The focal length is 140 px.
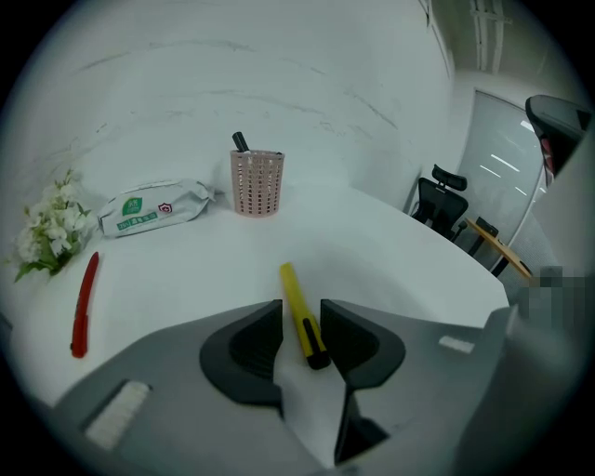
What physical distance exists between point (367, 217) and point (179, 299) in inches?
13.50

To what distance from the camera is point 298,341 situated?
9.9 cm

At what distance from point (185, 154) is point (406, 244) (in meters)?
0.45

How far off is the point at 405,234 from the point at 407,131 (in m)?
0.73

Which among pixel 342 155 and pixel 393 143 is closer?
pixel 342 155

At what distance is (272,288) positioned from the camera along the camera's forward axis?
0.421 feet

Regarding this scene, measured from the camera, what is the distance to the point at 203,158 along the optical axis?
21.7cm

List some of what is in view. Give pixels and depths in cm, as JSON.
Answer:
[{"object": "utility knife", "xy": [294, 296], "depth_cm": 11.9}]

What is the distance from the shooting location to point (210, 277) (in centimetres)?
12.4

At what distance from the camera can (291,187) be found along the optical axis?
35.7 centimetres

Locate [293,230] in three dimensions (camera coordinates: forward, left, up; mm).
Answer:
(209, 8, 10)

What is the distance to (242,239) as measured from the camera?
0.576 feet

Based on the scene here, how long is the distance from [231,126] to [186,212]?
0.600 feet

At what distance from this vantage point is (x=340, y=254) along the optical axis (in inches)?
7.19

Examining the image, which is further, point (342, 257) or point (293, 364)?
point (342, 257)

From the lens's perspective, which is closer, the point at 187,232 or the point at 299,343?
the point at 299,343

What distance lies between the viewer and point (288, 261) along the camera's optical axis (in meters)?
0.16

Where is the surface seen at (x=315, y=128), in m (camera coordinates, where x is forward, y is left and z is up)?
(0.306, -0.044, 0.276)
